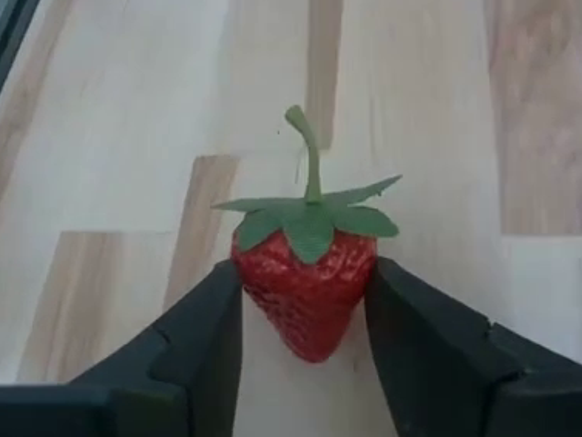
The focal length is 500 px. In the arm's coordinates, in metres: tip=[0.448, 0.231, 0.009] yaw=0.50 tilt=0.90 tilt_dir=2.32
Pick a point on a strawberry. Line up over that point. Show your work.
Strawberry: at (304, 275)
Where the gripper would land: (305, 278)
Gap right in the picture ≈ 0.003 m
Gap up in the picture ≈ -0.004 m
Picture right, in the arm's axes = (cos(yaw), sin(yaw)) = (cos(0.50), sin(0.50)) = (0.878, 0.479)
Picture up, in the arm's axes = (-sin(yaw), cos(yaw)) = (-0.479, 0.878)
Move = gap right × picture right + gap up × picture up = 0.003 × (0.878, 0.479) + (-0.004) × (-0.479, 0.878) = (0.005, -0.002) m
Target = tip + move = (0.448, 0.231) + (0.005, -0.002) = (0.453, 0.229) m
Distance to move = √(0.005² + (-0.002)²) = 0.005 m
Lined up already (within 0.02 m)? 0.005 < 0.02, so yes
